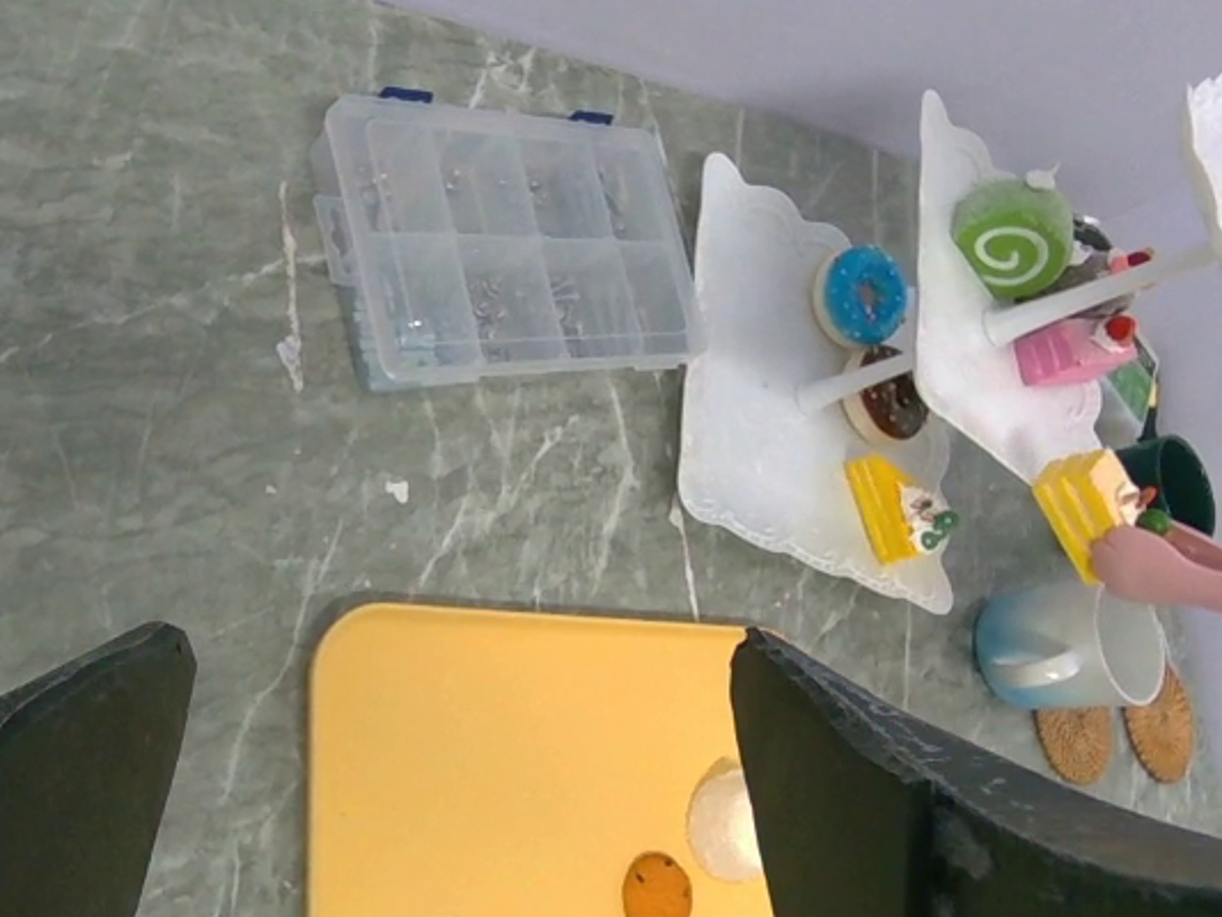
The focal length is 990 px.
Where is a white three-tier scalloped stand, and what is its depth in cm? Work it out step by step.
Pixel: (764, 452)
Opposite edges: (706, 169), (824, 571)
Span in pixels = sqrt((824 - 706)^2 + (571 - 169)^2) = 419 px
True span: about 26.4 cm
Distance from the camera = focal length * true span / span in pixels = 990 * 26.4 / 419 = 62.4 cm
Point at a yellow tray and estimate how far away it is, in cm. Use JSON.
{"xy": [521, 734], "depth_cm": 47.8}
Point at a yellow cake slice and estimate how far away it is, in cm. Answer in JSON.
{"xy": [1087, 494], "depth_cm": 48.9}
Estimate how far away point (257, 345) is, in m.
0.449
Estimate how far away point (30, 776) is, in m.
0.099
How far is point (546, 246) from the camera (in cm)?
50.2
